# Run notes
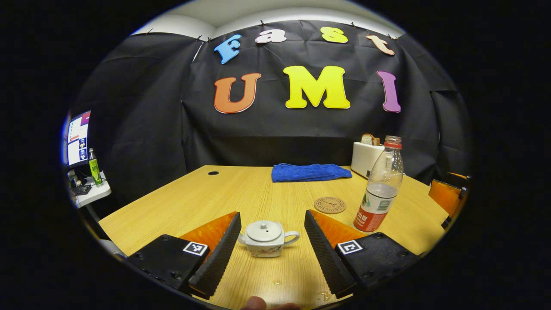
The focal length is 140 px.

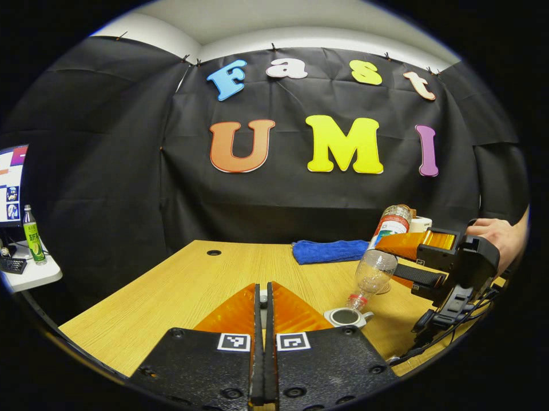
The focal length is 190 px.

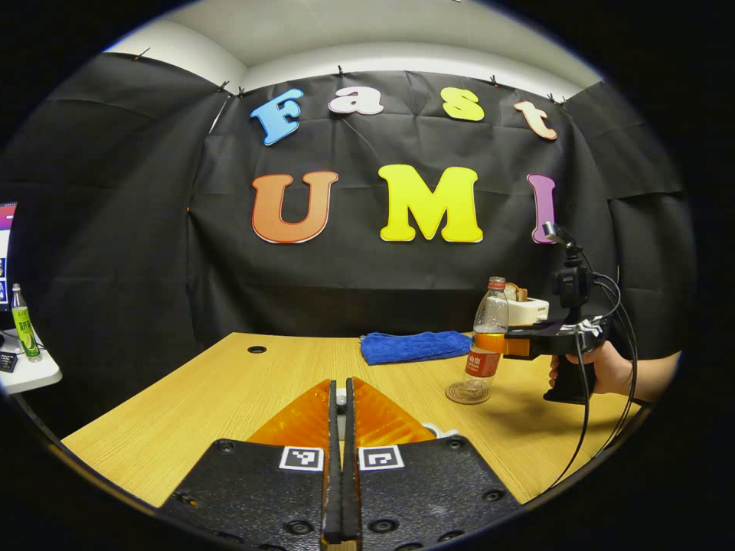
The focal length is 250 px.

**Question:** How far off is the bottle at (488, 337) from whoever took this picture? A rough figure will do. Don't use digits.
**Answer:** Thirteen inches

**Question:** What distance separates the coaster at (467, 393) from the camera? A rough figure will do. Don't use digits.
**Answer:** Fifteen inches

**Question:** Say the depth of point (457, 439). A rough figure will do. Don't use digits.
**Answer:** Three inches

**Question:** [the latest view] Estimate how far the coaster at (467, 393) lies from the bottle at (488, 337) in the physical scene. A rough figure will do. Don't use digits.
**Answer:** Six inches

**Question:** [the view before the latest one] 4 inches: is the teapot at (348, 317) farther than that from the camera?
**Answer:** Yep

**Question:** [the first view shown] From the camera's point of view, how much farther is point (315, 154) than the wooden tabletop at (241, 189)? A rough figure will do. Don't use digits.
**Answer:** Nine inches

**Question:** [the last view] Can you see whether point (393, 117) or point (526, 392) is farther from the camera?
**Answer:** Point (393, 117)

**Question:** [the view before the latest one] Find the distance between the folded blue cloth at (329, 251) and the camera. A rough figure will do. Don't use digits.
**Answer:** Twenty-four inches

